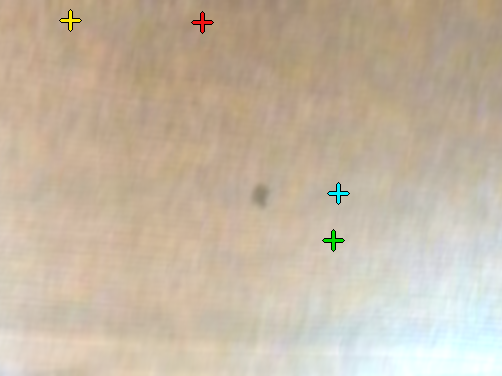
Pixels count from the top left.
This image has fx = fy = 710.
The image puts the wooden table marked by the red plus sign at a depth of 19.9 cm.
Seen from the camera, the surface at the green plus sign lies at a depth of 22.0 cm.
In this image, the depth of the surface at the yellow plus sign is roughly 19.7 cm.
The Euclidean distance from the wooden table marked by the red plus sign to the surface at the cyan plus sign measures 6.5 cm.
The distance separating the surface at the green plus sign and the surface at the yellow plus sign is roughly 10.3 cm.
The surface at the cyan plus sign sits 21.6 cm from the camera.
